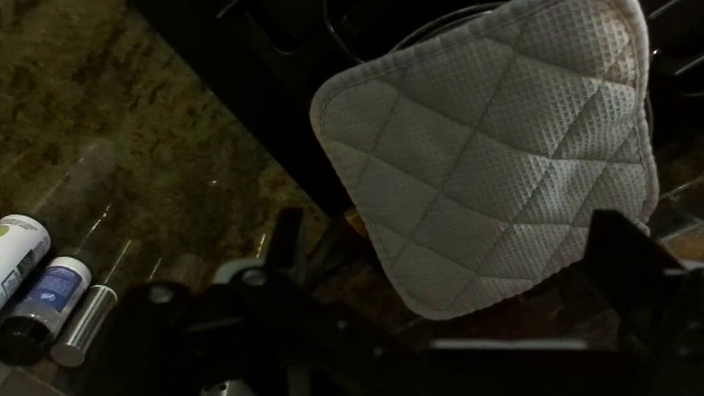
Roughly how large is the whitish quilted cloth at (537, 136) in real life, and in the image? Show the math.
True size ≈ 19.1 cm
Edges: (360, 213), (645, 90)
Size in the image = sqrt((645 - 360)^2 + (213 - 90)^2) = 310 px
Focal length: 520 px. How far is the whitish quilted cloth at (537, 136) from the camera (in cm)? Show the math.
Distance = focal length * true size / size in the image = 520 * 19.1 / 310 = 32.0 cm
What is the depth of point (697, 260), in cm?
43.4
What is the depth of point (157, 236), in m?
0.526
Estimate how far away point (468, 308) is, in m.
0.396
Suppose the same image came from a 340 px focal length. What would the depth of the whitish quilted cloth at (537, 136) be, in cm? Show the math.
Distance = focal length * true size / size in the image = 340 * 19.1 / 310 = 20.9 cm
